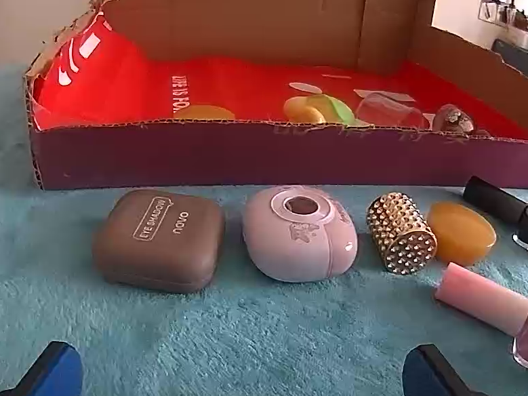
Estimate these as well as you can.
1. to bring the green-yellow toy to the brown eye-shadow case @ x=159, y=240, closer to camera or farther from camera?
closer
2. The green-yellow toy stays where it is. Does the gold studded cylinder need to move up or down in the image to get there?
up
3. In the photo, is the amber puck further right or further left than the brown eye-shadow case @ x=159, y=240?
right
